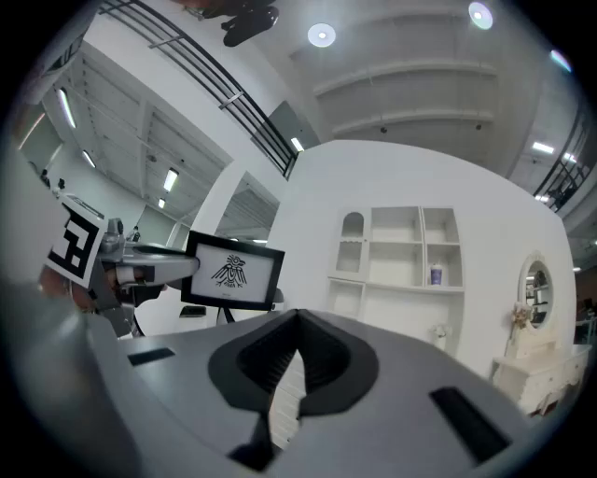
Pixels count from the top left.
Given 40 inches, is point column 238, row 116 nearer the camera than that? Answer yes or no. No.
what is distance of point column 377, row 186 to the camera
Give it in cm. 144.4 centimeters.
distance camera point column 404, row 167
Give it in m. 1.349 meters.
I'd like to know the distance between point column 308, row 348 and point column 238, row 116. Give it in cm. 283.7 centimeters.
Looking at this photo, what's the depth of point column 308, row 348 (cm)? 8.8 centimeters.
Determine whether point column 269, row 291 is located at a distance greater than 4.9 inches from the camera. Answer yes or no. Yes.
